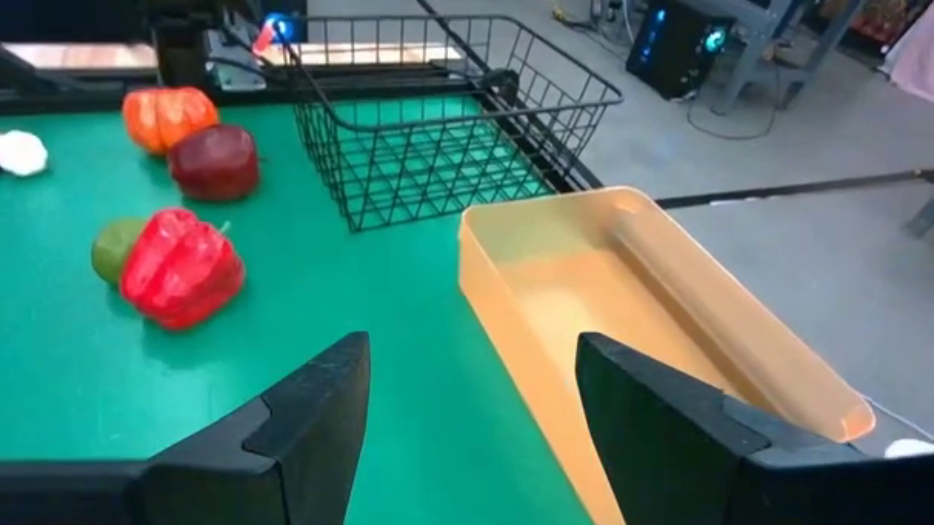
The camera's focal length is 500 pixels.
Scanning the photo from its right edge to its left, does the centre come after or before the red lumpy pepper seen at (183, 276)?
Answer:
Before.
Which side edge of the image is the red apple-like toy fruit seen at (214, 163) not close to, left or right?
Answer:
Right.
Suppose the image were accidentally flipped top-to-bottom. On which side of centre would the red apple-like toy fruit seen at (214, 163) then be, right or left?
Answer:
Left.
